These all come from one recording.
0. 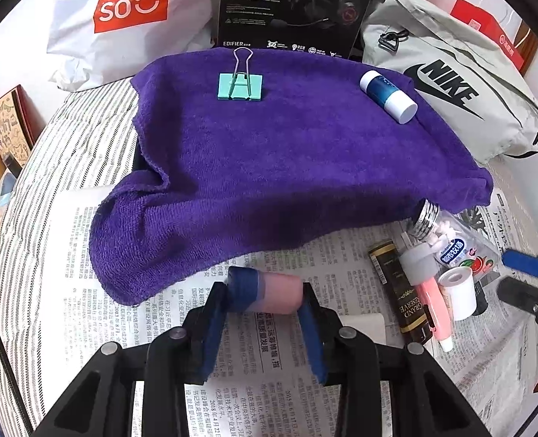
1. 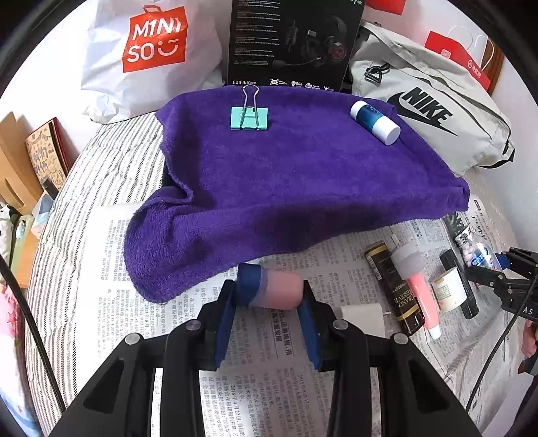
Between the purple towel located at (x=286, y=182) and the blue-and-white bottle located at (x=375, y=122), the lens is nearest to the purple towel.
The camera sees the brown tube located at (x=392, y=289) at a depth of 0.127 metres.
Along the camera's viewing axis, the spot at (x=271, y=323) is 0.120 metres out.
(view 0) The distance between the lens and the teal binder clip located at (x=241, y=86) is 0.197 metres.
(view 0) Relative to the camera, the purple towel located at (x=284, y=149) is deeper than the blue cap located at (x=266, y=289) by 0.082 metres.
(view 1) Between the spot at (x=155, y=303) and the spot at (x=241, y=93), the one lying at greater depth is the spot at (x=241, y=93).
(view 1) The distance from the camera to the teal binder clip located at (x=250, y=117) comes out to 0.207 metres.
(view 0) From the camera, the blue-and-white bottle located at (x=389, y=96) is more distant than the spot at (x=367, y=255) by 0.076 metres.
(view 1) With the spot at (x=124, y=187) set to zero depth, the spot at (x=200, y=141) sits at 0.029 metres.
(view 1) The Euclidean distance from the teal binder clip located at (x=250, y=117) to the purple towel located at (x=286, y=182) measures 0.098 metres.
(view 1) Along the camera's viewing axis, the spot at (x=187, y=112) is 0.196 metres out.
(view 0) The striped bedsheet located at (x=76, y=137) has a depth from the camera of 0.168 metres.
